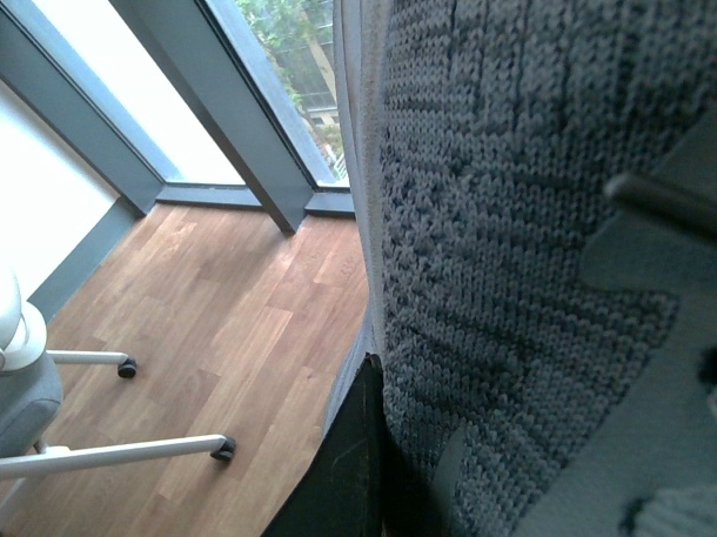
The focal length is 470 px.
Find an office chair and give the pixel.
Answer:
(101, 454)

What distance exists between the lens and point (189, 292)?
4.456ft

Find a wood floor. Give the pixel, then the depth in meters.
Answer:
(219,358), 1.124 meters

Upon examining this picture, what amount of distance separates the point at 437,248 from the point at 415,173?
0.013 metres

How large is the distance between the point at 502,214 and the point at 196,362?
1.187 meters

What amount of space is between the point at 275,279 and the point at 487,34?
1202 mm

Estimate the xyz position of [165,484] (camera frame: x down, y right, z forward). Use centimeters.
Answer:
(44.2, -39.6, 94.9)

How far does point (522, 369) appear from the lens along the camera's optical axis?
63 mm

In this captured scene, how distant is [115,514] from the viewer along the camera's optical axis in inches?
37.37

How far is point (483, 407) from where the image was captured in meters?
0.066

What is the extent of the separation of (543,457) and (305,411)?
915 millimetres

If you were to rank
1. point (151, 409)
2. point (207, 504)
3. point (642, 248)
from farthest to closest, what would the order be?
point (151, 409), point (207, 504), point (642, 248)

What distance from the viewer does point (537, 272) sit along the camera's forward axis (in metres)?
0.061

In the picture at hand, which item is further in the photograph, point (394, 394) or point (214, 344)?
point (214, 344)

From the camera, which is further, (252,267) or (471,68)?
(252,267)

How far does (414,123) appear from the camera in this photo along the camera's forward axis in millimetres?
72

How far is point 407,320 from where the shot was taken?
74mm

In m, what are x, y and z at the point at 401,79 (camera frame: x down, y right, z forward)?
(-0.030, 0.007, 0.075)

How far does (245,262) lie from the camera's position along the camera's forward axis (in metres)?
1.346
